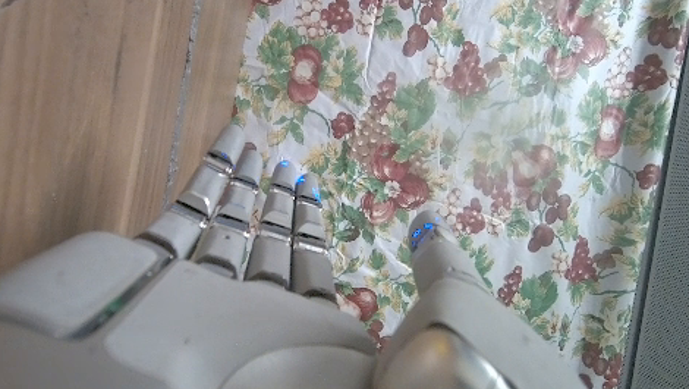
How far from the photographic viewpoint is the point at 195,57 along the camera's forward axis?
0.322 meters

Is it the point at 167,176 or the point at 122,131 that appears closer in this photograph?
the point at 122,131

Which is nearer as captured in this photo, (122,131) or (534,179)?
(122,131)

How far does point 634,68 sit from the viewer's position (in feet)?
2.260

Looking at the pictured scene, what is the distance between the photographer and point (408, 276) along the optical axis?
2.055 feet

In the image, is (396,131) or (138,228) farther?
(396,131)

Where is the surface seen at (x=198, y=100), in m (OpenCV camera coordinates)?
(-0.163, -0.097, 0.354)

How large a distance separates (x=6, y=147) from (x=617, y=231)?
0.874m

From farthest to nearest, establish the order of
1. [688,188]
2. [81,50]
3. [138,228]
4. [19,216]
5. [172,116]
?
1. [688,188]
2. [172,116]
3. [138,228]
4. [81,50]
5. [19,216]

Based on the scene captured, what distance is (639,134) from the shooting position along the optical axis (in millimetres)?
679

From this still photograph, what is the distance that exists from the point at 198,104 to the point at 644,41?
0.817 meters

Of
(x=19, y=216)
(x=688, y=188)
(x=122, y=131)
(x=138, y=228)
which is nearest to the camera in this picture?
(x=19, y=216)

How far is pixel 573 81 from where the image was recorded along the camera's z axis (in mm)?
661

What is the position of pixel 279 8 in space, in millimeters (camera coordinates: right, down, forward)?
(-116, -300, 572)

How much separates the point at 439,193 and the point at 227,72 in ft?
1.352

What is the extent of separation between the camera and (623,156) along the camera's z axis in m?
0.690

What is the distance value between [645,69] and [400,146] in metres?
0.488

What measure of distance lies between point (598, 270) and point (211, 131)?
0.766m

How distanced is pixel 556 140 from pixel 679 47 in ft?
0.833

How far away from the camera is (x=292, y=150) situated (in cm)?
58.1

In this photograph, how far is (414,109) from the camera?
2.013ft

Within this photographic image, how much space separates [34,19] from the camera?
4.77 inches

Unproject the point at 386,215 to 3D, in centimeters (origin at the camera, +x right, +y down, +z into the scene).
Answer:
(7.4, 3.5, 61.4)
